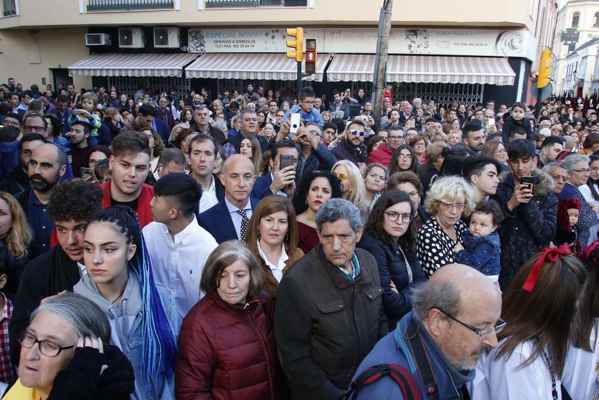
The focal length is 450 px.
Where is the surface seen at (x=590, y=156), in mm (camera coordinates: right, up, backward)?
(3951, 586, -6078)

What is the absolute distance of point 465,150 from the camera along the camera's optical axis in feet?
17.2

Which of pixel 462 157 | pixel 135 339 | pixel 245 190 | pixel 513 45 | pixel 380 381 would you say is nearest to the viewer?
pixel 380 381

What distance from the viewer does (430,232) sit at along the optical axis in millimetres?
3625

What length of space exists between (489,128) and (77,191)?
9208mm

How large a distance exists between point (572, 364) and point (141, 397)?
7.38ft

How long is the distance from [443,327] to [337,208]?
1083 mm

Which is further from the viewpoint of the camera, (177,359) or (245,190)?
(245,190)

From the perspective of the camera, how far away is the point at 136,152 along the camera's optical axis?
3463mm

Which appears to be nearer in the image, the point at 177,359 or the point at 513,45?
the point at 177,359

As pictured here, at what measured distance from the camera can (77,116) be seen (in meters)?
6.27

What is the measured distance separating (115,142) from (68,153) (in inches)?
130

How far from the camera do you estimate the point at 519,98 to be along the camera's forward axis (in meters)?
19.8

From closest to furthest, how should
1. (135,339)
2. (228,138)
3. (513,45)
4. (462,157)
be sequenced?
(135,339) < (462,157) < (228,138) < (513,45)

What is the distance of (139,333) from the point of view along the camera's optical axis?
230 centimetres

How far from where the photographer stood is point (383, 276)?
3107 millimetres

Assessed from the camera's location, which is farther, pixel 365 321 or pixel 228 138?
pixel 228 138

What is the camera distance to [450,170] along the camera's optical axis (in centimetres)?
525

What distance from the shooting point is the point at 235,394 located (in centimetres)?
242

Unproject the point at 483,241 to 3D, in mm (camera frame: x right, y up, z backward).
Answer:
(1488, -340, -3625)

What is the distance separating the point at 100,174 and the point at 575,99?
27055 millimetres

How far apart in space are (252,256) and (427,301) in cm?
113

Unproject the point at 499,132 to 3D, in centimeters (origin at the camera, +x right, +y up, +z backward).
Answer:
(407, 137, -912)
